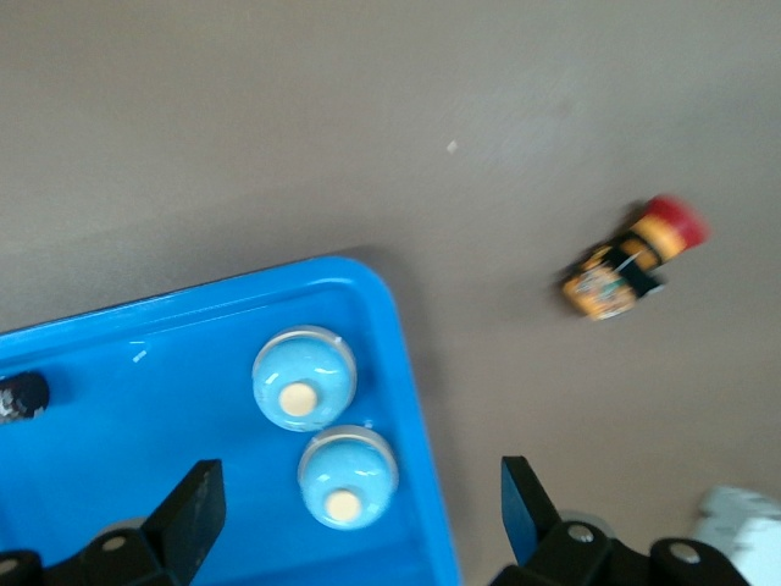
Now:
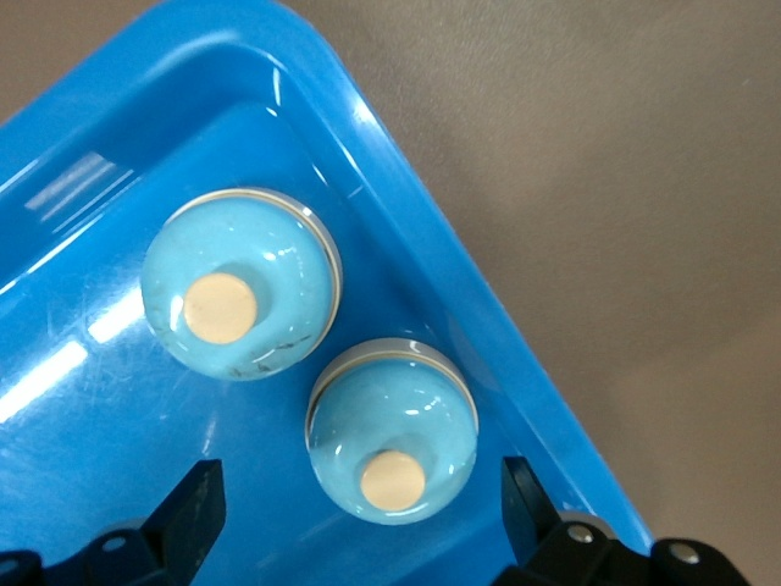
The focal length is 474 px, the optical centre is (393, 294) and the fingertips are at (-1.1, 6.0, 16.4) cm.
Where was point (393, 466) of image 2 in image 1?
[344, 499]
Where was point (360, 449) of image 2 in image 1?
[330, 484]
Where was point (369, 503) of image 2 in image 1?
[326, 514]
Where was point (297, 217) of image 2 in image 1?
[344, 359]
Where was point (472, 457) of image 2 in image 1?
[387, 505]
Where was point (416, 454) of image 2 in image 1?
[358, 496]
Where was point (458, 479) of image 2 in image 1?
[375, 514]
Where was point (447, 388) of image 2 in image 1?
[383, 466]
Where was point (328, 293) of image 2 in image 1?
[346, 401]
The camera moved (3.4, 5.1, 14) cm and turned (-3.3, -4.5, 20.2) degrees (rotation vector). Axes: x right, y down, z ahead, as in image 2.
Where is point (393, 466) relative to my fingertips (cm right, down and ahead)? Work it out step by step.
Match in image 1: (344, 499)
Lens distortion: small
Without the rotation = (344, 499) rotated by (3.3, 4.5, -20.2) degrees = (449, 466)
Disparity in x = 449 - 393 = 56 px
Pixels from centre = 449 - 393 = 56 px
Depth = (focal length * move right - pixels from centre * move ahead) / disparity = (474 * 3.4 - 56 * 14) / 56 = (1611.6 - 784) / 56 = 827.6 / 56 = 14.8 cm
Right of the camera = (x - centre x) * depth / focal length = (393 - 393) * 14.8 / 474 = 0.0 cm
Down from the camera = (y - centre y) * depth / focal length = (466 - 294) * 14.8 / 474 = 5.4 cm
Offset = (right, down, depth) - fingertips = (0.0, 5.4, 14.8) - (-1.1, 6.0, 16.4) = (1.1, -0.6, -1.6) cm
Is that point where the fingertips would close? yes
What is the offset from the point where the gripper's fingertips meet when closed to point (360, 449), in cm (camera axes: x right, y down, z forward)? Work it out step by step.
Match in image 1: (330, 484)
Lens distortion: small
Without the rotation = (330, 484) rotated by (3.3, 4.5, -20.2) degrees = (431, 457)
Disparity in x = 431 - 360 = 71 px
Pixels from centre = 431 - 393 = 38 px
Depth = (focal length * move right - pixels from centre * move ahead) / disparity = (474 * 3.4 - 38 * 14) / 71 = (1611.6 - 532) / 71 = 1079.6 / 71 = 15.2 cm
Right of the camera = (x - centre x) * depth / focal length = (360 - 393) * 15.2 / 474 = -1.1 cm
Down from the camera = (y - centre y) * depth / focal length = (449 - 294) * 15.2 / 474 = 5.0 cm
Offset = (right, down, depth) - fingertips = (-1.1, 5.0, 15.2) - (-1.1, 6.0, 16.4) = (0.0, -1.0, -1.2) cm
Is that point where the fingertips would close? maybe
